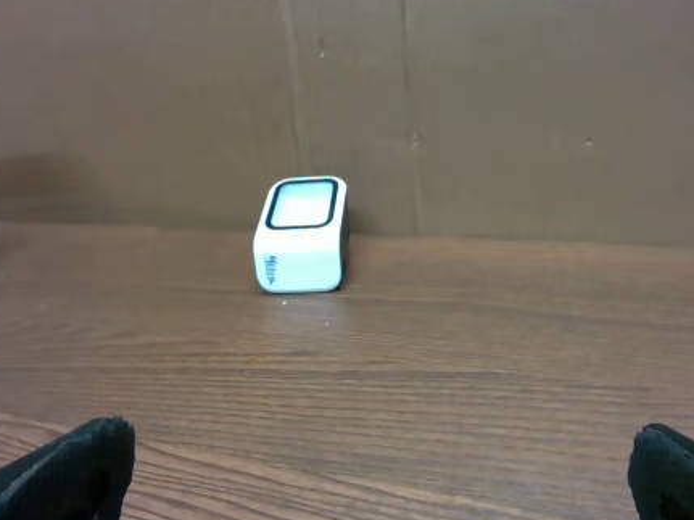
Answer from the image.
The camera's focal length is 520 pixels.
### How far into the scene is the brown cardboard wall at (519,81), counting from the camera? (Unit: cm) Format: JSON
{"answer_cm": 53.1}

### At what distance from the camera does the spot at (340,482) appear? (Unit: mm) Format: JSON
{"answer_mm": 321}

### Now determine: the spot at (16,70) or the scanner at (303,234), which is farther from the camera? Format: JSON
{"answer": "spot at (16,70)"}

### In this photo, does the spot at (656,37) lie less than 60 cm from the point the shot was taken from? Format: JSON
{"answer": true}

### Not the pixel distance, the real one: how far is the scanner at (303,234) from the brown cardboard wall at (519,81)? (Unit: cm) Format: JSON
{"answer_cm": 27.5}

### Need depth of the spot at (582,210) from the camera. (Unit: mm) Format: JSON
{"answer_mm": 563}

